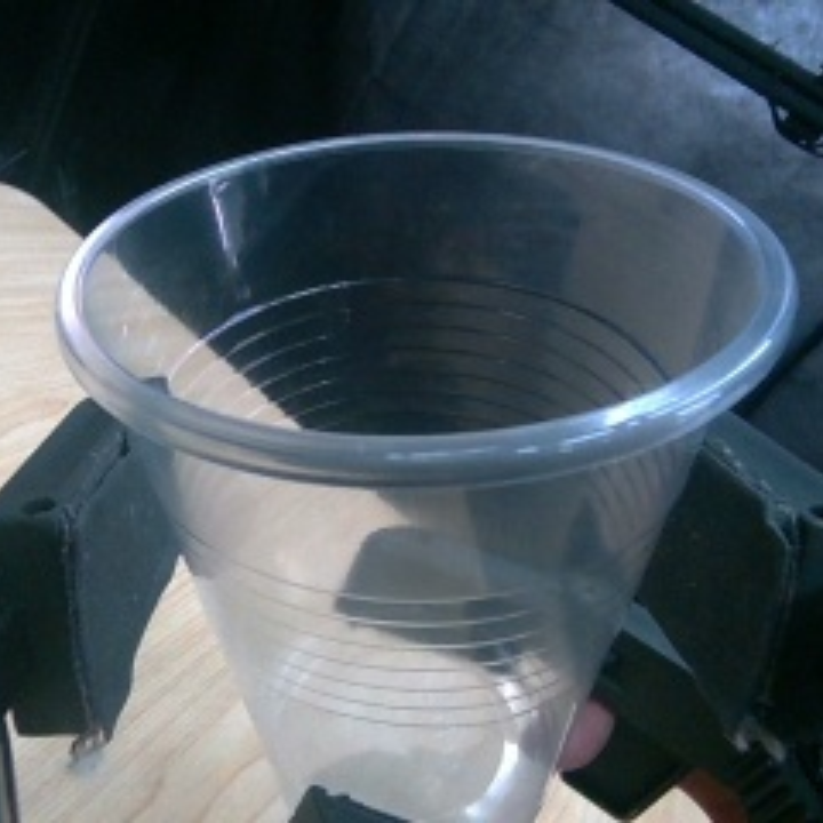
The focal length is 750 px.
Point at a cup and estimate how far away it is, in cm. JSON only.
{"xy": [420, 334], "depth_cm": 12.6}
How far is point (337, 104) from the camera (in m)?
1.221
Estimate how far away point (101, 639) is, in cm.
8.1
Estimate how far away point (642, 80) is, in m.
0.988
